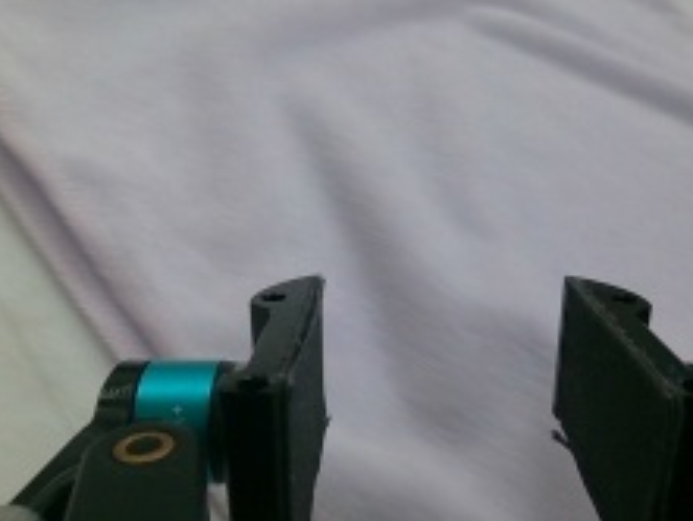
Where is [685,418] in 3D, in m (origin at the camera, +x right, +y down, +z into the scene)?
(0.036, 0.017, 0.069)

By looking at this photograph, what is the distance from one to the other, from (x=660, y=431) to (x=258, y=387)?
0.144ft

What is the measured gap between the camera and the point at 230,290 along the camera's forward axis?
169mm

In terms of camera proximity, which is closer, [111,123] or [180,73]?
[111,123]

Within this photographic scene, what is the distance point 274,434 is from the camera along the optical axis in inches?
2.82

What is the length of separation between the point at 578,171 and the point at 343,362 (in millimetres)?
130

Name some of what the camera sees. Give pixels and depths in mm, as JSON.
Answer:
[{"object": "cloth", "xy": [418, 130], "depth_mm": 234}]

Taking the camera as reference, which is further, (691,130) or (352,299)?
(691,130)

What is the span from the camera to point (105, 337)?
150 mm

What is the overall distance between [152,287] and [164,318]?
0.033 ft

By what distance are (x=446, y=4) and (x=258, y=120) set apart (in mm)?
130

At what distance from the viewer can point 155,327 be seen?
155mm

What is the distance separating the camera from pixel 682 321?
20.1cm

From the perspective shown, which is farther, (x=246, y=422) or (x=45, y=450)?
(x=45, y=450)

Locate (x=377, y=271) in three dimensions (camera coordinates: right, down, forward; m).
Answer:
(0.009, 0.003, 0.184)

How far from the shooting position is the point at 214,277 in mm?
170

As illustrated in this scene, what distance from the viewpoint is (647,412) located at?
7.5 centimetres

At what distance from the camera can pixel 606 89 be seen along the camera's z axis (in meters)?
0.29
